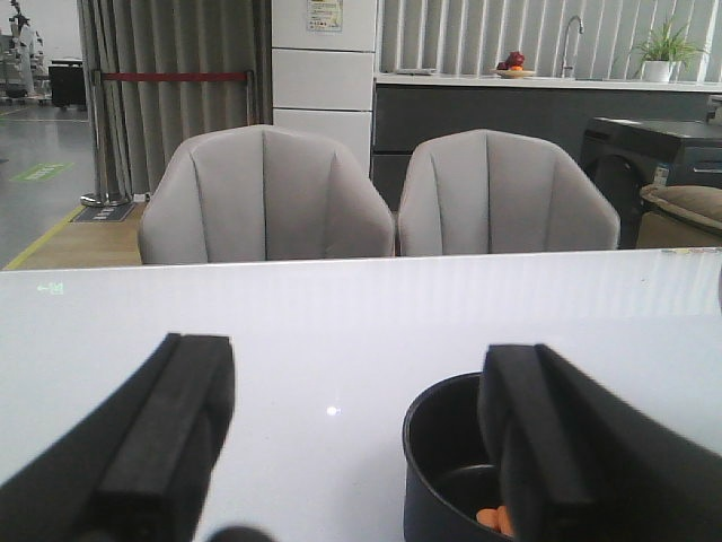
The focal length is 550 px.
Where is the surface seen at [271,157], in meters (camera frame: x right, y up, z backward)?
(-0.186, 0.187, -1.148)

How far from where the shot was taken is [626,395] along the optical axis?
57.8 centimetres

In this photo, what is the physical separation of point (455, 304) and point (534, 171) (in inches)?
22.86

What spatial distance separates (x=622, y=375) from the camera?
0.62 m

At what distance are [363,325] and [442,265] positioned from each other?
0.26 m

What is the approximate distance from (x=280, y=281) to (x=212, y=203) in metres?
0.33

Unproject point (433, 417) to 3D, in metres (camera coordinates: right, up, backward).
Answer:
(0.055, -0.129, -0.426)

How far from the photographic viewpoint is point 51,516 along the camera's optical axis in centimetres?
6.1

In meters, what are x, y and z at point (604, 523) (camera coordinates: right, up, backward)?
(0.032, -0.036, -0.074)

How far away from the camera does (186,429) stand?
0.08 metres

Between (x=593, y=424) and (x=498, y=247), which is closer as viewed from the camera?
(x=593, y=424)

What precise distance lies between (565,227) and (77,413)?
0.99 meters

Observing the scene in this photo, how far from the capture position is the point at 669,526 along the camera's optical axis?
6.4 cm

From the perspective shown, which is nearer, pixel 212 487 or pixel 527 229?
pixel 212 487

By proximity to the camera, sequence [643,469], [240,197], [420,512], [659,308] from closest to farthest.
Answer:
1. [643,469]
2. [420,512]
3. [659,308]
4. [240,197]

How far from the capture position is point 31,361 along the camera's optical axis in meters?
0.60

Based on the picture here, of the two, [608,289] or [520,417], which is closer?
[520,417]

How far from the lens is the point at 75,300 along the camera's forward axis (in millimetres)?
758

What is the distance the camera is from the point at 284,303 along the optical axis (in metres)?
0.76

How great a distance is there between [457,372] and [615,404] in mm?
542

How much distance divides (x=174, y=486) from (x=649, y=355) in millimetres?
707

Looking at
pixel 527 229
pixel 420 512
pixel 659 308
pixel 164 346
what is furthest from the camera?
pixel 527 229

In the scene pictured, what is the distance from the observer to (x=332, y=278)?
2.811 feet
